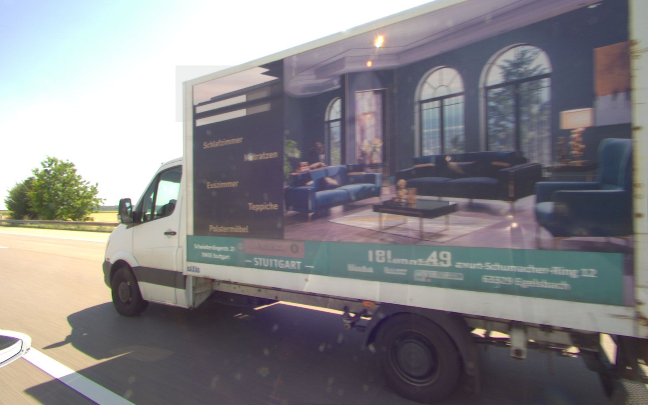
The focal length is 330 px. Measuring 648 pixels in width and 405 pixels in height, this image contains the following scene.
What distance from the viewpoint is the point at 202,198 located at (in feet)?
13.3

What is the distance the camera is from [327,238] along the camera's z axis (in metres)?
2.89

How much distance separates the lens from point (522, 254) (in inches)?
84.1

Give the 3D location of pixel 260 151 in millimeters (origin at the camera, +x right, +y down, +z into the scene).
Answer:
(-640, -550, 3310)

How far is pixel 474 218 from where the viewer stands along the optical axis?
231cm

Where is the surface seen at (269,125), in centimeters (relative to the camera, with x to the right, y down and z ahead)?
(-54, -79, 326)

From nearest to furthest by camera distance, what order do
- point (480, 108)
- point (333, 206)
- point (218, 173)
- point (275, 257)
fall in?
point (480, 108)
point (333, 206)
point (275, 257)
point (218, 173)

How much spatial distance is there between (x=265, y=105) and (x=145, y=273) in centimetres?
296

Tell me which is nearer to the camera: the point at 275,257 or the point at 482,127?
the point at 482,127

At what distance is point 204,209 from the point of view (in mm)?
4123

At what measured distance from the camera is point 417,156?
2.49 metres

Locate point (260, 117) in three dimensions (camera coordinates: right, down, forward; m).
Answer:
(-0.63, -0.87, 3.29)

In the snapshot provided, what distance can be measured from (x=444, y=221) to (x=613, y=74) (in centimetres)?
126

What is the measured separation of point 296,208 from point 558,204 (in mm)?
1991

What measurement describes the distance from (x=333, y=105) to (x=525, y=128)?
147 centimetres

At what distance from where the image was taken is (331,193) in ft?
9.49

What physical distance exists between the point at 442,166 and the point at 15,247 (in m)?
18.4

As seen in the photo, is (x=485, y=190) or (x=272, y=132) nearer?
(x=485, y=190)

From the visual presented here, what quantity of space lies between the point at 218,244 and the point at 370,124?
2.21 meters

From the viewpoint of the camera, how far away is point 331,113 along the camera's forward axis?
2.88 metres

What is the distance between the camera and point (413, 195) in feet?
8.28

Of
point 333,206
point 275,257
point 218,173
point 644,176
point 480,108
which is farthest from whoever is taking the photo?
point 218,173

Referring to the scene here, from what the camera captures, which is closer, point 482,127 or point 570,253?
point 570,253
